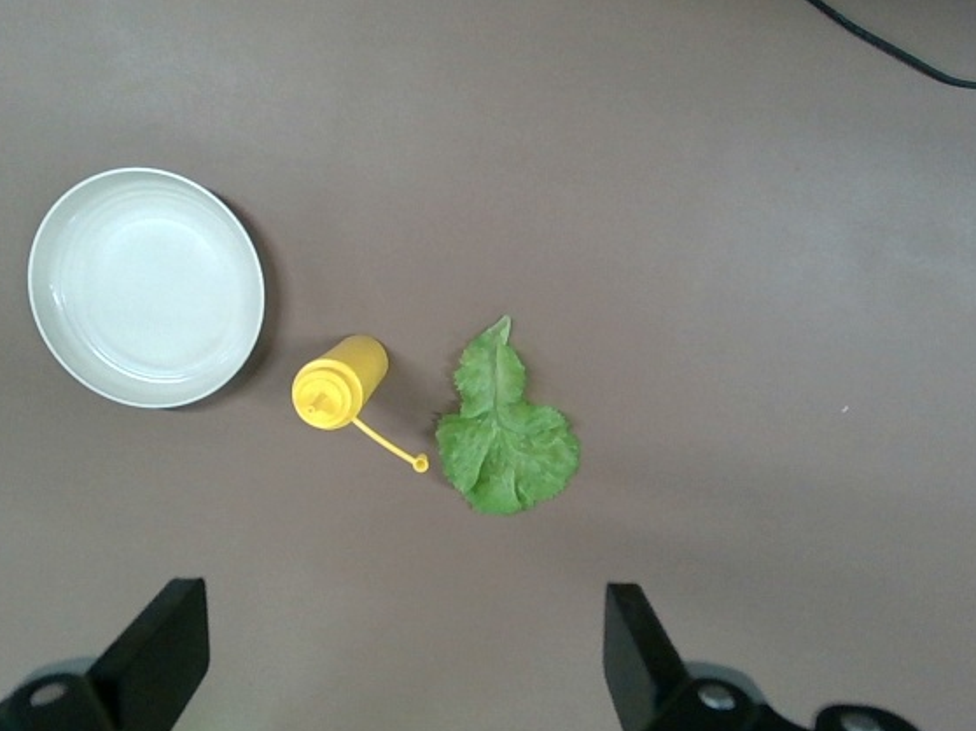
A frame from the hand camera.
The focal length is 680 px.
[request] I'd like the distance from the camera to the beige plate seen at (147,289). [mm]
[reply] 575 millimeters
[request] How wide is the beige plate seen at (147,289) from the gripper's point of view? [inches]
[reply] 7.8 inches
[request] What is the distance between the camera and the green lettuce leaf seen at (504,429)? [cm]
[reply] 57.4 centimeters
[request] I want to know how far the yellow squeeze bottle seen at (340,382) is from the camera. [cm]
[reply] 43.5 centimeters
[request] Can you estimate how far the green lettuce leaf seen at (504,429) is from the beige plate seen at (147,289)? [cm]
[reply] 32.6 centimeters
